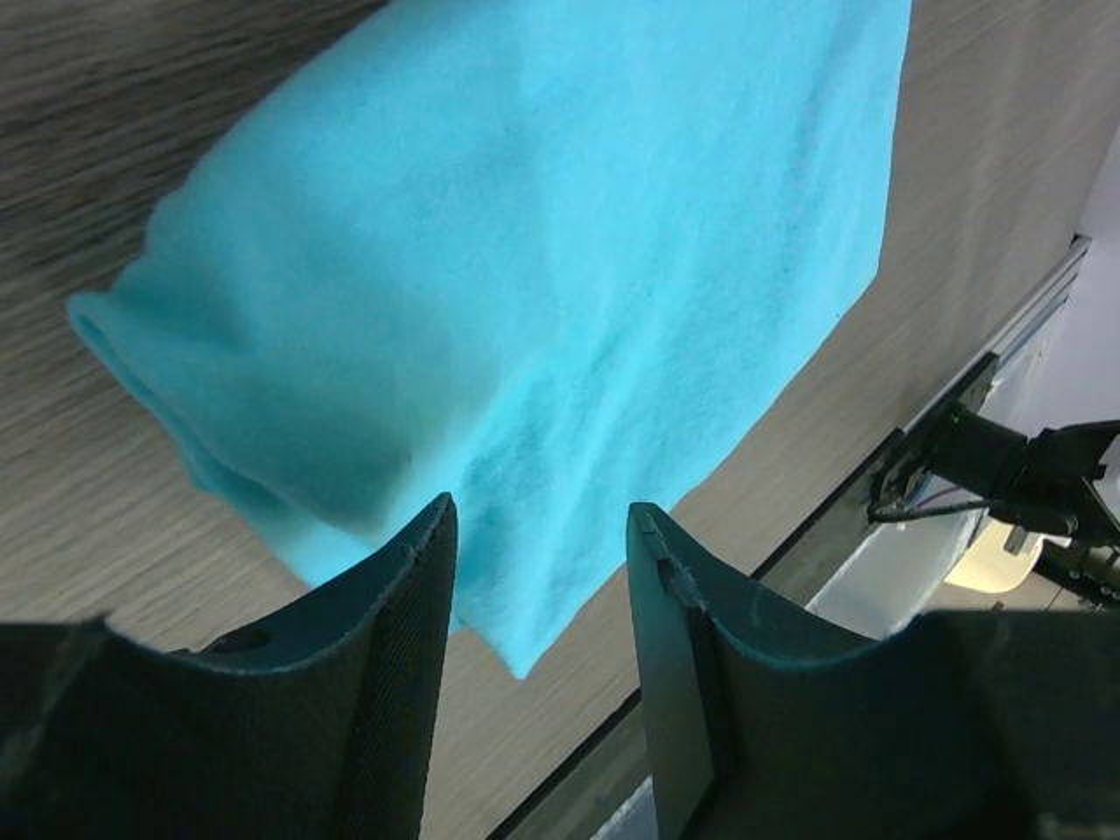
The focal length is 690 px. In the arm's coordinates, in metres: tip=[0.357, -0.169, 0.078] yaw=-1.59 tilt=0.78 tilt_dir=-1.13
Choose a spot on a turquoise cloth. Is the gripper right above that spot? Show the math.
Turquoise cloth: pixel (522, 249)
Spot straight below the gripper: (466, 450)
Gap right in the picture ≈ 0.014 m
Gap up in the picture ≈ 0.048 m
Picture right, in the arm's axes = (cos(yaw), sin(yaw)) = (cos(-1.59), sin(-1.59)) = (-0.019, -1.000)
Picture up, in the arm's axes = (-sin(yaw), cos(yaw)) = (1.000, -0.019)
Move = gap right * picture right + gap up * picture up = 0.014 * (-0.019, -1.000) + 0.048 * (1.000, -0.019) = (0.048, -0.015) m
Goal = tip + move = (0.357, -0.169) + (0.048, -0.015) = (0.405, -0.184) m
Distance to move = sqrt(0.048^2 + (-0.015)^2) = 0.050 m
Lined up (within 0.02 m)? 0.050 >= 0.02, so no
